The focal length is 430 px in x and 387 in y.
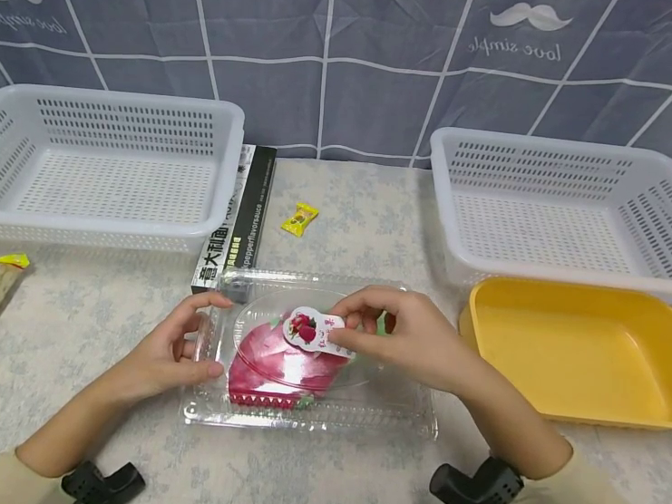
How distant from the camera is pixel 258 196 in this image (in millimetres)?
575

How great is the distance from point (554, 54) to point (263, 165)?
39.8 cm

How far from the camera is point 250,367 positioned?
1.294 ft

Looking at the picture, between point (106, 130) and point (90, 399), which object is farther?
point (106, 130)

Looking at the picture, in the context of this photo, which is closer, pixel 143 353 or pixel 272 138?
pixel 143 353

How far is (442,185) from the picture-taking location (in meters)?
0.546

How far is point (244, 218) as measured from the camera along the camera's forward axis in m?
0.549

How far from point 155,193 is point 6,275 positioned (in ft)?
0.717

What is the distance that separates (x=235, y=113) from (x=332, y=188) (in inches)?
7.49

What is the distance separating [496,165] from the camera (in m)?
0.655

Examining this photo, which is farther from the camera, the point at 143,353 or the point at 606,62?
the point at 606,62

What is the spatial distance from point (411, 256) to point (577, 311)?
203 mm

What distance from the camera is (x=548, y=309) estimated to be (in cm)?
55.2

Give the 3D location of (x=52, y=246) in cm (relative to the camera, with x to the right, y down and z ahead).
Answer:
(-36.4, -0.7, 51.4)

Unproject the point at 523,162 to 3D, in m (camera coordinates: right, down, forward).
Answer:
(0.274, -0.148, 0.658)

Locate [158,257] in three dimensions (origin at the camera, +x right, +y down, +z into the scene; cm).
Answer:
(-23.0, 0.8, 53.5)

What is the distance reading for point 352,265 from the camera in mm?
576

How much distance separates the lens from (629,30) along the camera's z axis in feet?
1.718

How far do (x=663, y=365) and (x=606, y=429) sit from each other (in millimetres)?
118

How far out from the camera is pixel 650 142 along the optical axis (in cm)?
65.2

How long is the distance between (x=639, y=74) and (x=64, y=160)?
0.802 m
